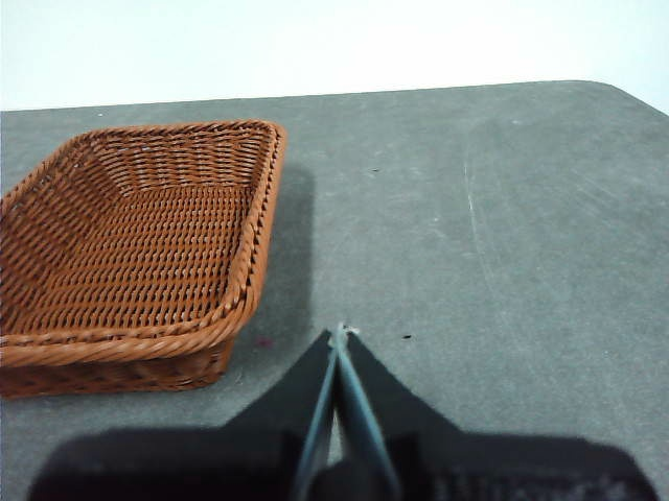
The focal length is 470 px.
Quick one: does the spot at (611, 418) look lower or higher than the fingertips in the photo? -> lower
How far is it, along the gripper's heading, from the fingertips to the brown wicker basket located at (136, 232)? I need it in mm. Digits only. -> 246
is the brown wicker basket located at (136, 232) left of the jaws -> yes
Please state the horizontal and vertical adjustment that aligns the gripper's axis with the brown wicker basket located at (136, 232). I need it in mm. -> 166 left, then 53 down
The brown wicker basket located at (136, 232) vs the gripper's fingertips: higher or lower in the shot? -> higher
